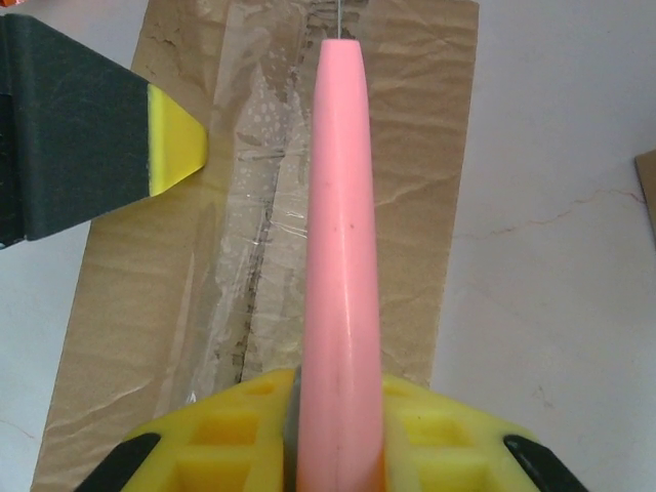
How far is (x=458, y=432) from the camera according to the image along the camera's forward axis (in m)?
0.069

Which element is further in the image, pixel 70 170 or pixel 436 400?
pixel 70 170

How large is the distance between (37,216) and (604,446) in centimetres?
36.2

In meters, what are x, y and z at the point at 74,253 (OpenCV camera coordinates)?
(-0.200, 0.006, 0.318)

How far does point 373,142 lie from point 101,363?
0.418 feet

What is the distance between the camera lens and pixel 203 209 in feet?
0.506

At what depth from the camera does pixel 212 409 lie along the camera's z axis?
0.239 ft

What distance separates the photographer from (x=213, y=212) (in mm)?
154

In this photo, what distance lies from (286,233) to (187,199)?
0.136ft

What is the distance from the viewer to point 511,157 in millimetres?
309

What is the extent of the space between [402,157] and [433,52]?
4.0 centimetres

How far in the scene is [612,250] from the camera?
0.299 meters

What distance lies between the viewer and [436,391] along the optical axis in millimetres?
295

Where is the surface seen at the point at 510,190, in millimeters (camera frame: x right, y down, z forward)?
(142, -43, 307)

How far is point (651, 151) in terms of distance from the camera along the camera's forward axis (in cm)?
29.7

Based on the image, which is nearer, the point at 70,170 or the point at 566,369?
the point at 70,170

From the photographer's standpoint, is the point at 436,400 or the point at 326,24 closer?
the point at 436,400

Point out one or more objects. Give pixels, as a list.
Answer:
- clear tape (257, 206)
